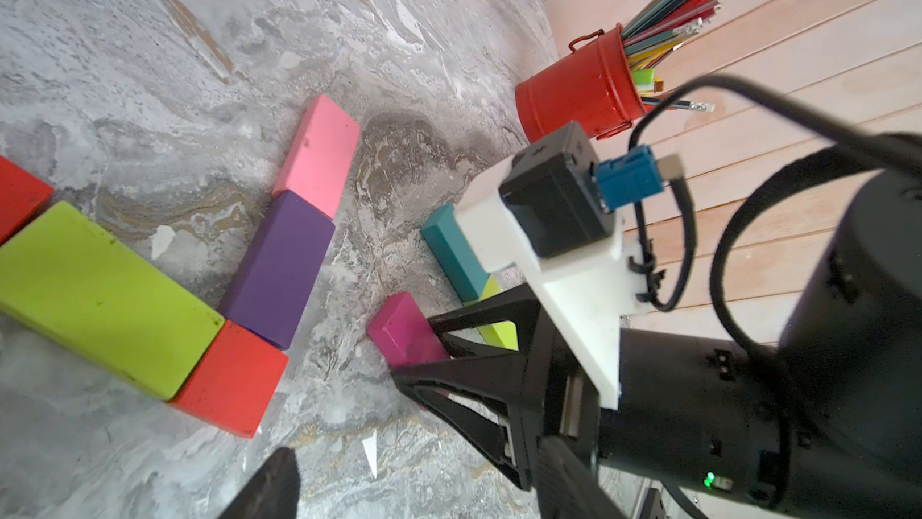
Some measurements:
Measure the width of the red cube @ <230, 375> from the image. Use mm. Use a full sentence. From the image, the width of the red cube @ <230, 375> is estimated at 29mm.
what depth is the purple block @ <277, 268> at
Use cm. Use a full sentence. The purple block @ <277, 268> lies at roughly 16.0cm from the camera.
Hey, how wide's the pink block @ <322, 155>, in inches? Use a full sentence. A grasp on the pink block @ <322, 155> requires a jaw opening of about 1.2in.
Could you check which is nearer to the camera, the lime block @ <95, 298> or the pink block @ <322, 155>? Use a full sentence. Of the pink block @ <322, 155> and the lime block @ <95, 298>, the one nearer the lens is the lime block.
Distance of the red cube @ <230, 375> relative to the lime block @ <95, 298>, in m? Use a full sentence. The distance from the lime block @ <95, 298> to the red cube @ <230, 375> is 0.047m.
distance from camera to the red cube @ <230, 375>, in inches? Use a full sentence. The estimated depth of the red cube @ <230, 375> from the camera is 5.4in.
